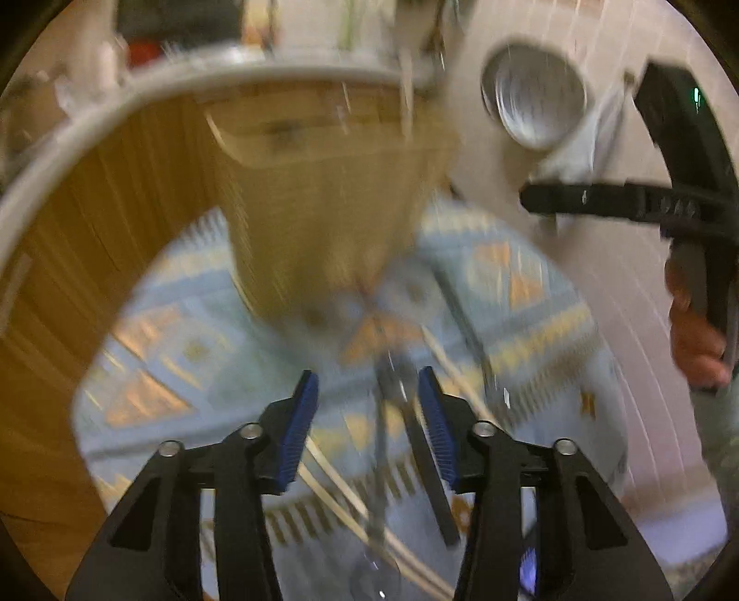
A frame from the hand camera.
Let me know the depth of the metal bowl seen at (536, 97). Answer in millimeters. A rough figure will do.
468 mm

Depth-wise, which is further back, the dark handle seen at (429, 472) or the point at (590, 272)?
The point at (590, 272)

Is the point at (266, 243) farther from the camera than the point at (467, 260), or is it the other way around?
The point at (467, 260)

Does the gap between the lens and the point at (549, 268) exceed 170 mm? (yes/no)
Yes

Compute the norm of the vector from the metal bowl seen at (536, 97) to the dark handle seen at (429, 472). Answer in millimeters. A rough figure will do.
795 mm

Is the separation between the point at (142, 335) and the camera under 120 mm? (yes/no)
No

Please determine whether the point at (308, 185) is closer to the camera than the point at (600, 306). (yes/no)
Yes

